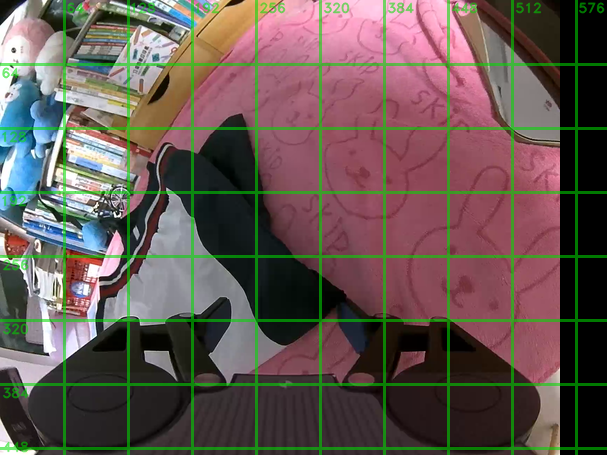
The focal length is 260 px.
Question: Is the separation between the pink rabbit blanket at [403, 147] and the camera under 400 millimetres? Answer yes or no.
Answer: Yes

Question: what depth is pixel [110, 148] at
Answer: ~459 millimetres

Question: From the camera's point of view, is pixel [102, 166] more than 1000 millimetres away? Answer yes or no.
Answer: No

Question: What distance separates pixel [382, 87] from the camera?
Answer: ~178 millimetres

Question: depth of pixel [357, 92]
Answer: ~193 millimetres

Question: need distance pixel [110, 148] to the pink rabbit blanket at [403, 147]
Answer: ~573 millimetres

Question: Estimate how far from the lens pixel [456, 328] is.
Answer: ~74 millimetres

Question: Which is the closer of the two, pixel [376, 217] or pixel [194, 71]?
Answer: Pixel [376, 217]

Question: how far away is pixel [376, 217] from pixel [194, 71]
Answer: ~434 millimetres

